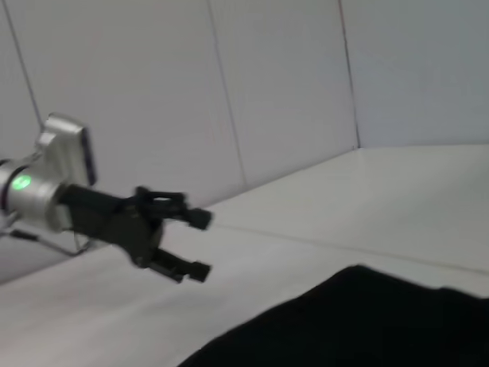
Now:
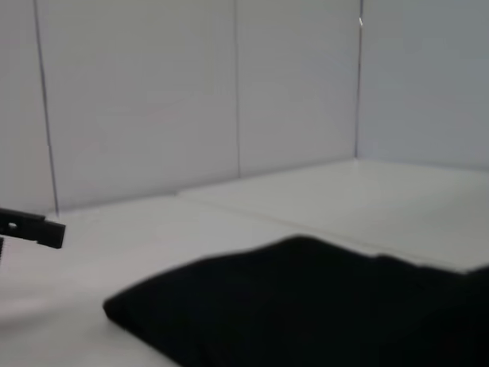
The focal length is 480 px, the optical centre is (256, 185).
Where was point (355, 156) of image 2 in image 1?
[358, 147]
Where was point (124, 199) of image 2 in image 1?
hidden
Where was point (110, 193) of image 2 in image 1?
hidden
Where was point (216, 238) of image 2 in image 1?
[224, 263]
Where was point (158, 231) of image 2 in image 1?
hidden
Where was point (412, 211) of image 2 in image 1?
[409, 204]
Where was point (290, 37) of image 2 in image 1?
[274, 46]
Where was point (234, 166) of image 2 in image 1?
[241, 180]
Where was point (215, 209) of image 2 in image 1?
[224, 230]
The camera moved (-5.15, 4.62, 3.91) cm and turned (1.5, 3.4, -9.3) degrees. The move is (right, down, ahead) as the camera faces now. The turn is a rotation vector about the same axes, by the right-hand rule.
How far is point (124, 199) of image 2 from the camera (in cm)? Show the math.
Same point in image 1: hidden, so can't triangulate
Depth by eye ≈ 87.1 cm
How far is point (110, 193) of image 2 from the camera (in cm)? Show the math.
Same point in image 1: hidden, so can't triangulate
Depth by eye ≈ 85.4 cm
